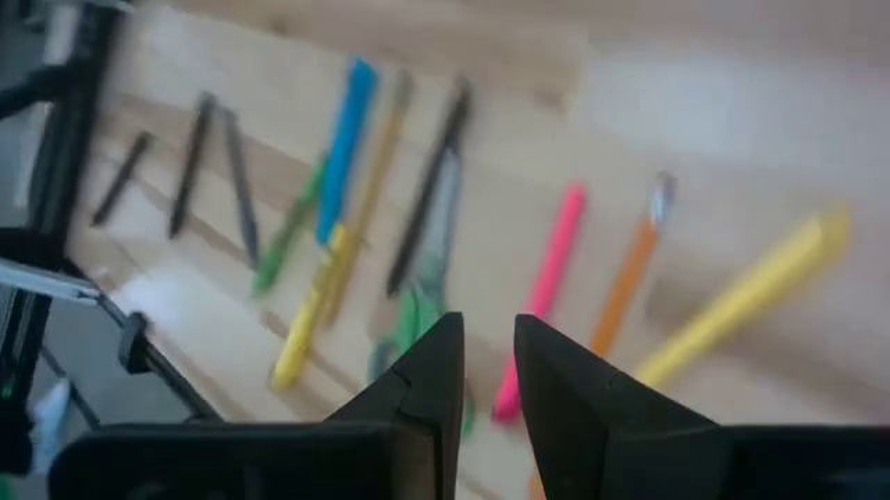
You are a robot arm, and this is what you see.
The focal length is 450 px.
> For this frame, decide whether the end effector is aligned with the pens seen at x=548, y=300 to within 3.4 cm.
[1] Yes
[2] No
2
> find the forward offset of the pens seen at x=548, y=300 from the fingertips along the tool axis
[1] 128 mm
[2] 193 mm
1
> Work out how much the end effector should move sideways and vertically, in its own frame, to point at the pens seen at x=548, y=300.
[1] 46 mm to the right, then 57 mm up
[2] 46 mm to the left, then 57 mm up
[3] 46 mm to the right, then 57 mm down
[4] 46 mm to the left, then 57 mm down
3
